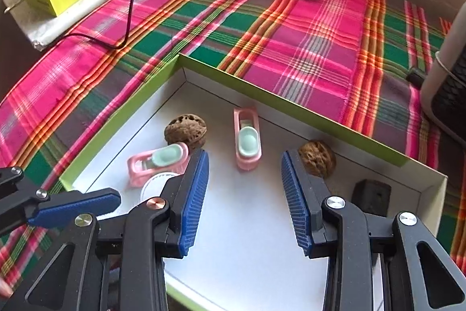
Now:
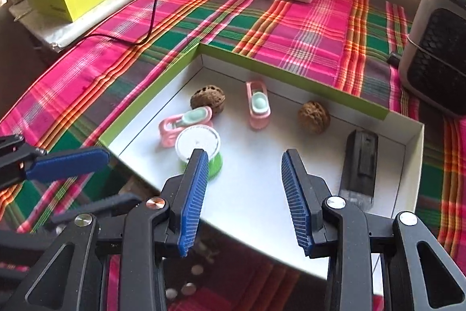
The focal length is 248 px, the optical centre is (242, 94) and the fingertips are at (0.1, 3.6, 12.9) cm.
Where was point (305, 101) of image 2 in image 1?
[307, 137]
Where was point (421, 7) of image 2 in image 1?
[457, 22]
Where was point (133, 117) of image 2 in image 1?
[103, 145]
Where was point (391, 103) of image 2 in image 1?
[409, 135]
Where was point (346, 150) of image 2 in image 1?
[353, 197]
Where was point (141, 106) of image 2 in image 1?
[113, 131]
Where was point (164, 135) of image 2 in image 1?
[133, 176]
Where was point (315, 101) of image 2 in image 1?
[319, 141]
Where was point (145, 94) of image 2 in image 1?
[118, 116]
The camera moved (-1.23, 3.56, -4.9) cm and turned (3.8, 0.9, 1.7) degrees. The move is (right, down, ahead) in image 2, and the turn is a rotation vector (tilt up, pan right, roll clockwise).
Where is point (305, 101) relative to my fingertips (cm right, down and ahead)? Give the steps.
Match in image 1: (307, 137)
Lens distortion: small
With the camera's turn undone = (307, 137) rotated by (-3.8, -0.9, -1.7) degrees = (305, 152)
Shift in y = 152 − 101 = 51 px
Pixels from centre = 152 − 94 = 58 px
Depth = (focal length × move down − pixels from centre × move ahead) / shift = (248 × 3.56 − 58 × (-4.9)) / 51 = (882.88 − (-284.2)) / 51 = 1167.08 / 51 = 22.9 cm
Right of the camera ≈ 6.0 cm
Down from the camera ≈ 0.7 cm
Offset = (right, down, depth) − fingertips = (6.0, 0.7, 22.9) − (0.1, 3.6, 12.9) = (5.9, -2.9, 10.0) cm
Would the fingertips close on that exact spot? no
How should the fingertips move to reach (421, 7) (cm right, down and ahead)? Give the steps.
Match in image 1: (457, 22)
Lens distortion: too large to triangulate
Estimated depth ≈ 19.3 cm
Right of the camera ≈ 18.3 cm
Down from the camera ≈ -8.9 cm
Offset = (right, down, depth) − fingertips = (18.3, -8.9, 19.3) − (0.1, 3.6, 12.9) = (18.2, -12.5, 6.4) cm
Would the fingertips close on that exact spot? no
